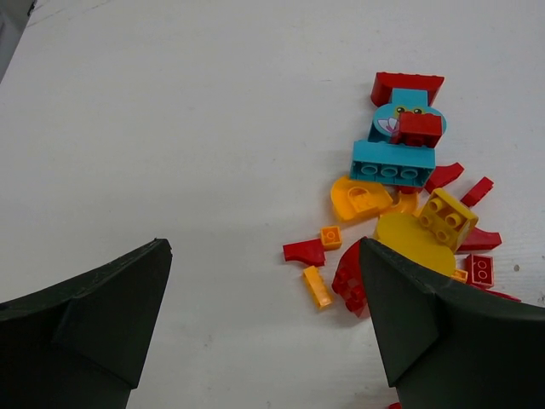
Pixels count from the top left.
If the camera rolled a full turn around its lens axis, which side of the image would the teal brick seen at (392, 163) be on, left or right? Format: JSON
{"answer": "right"}
Tap the orange bar on its side farthest from the yellow brick seen at (446, 217). Does it scoot left or right as the camera sees it? Format: JSON
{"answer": "right"}
Suppose the yellow brick seen at (446, 217) gets packed so it sits right over the orange bar. In the photo, does the yellow brick seen at (446, 217) move right or left? Format: JSON
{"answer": "left"}
Ignoring the half of the frame that the teal brick seen at (392, 163) is in, which half remains to look at, right or left? Format: JSON
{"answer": "left"}
